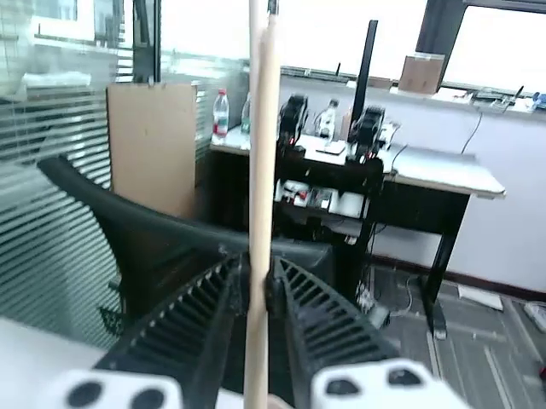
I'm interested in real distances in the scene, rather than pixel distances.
- the spot at [202, 349] ↔ the spot at [196, 88] distance: 1.3 m.
- the spot at [497, 51] ↔ the spot at [464, 376] distance: 1.5 m.
- the spot at [175, 65] ↔ the spot at [137, 182] distance: 0.4 m.
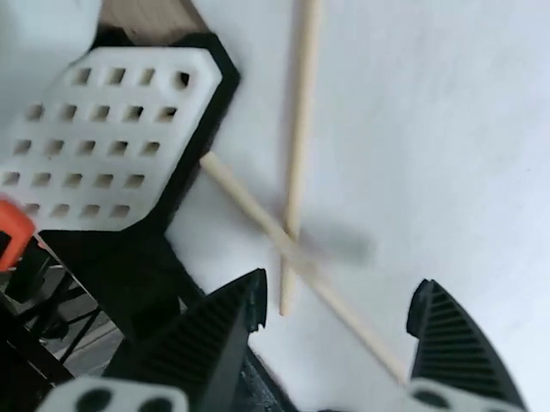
- the spot at [369, 350] ↔ the spot at [434, 374] distance: 0.1 m.
- the spot at [522, 115] ↔ the spot at [306, 290] distance: 0.1 m.
- the spot at [524, 382] ↔ the spot at [284, 84] distance: 0.2 m.
